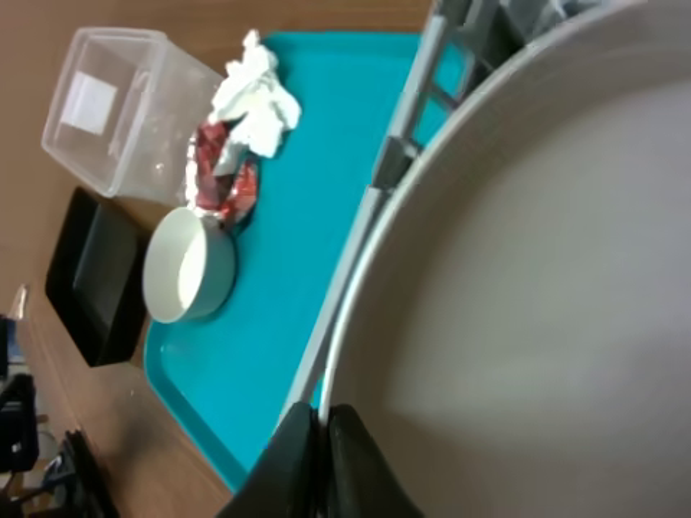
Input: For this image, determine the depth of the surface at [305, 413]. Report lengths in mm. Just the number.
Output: 86
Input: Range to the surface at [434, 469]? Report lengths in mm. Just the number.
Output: 122
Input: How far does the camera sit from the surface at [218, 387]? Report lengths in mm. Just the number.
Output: 463
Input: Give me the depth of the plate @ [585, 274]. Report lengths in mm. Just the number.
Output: 126
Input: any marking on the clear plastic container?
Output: Yes, there's a white rectangular patch on it that looks like a label.
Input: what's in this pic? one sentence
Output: A black gripper is at the rim of a large pale round dish next to a metal rack, with a teal tray, a small white bowl and some containers on a wooden surface.
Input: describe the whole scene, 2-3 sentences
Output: A large off-white round dish fills the right side, with the black gripper fingers at its edge and grey metal rack parts beside it. To the left is a teal tray with a small white bowl and crumpled white and red-silver wrapper-like material at its edge. A clear plastic container and a black open box sit beyond it on a brown wooden surface, with some dark blurry items at the far left.
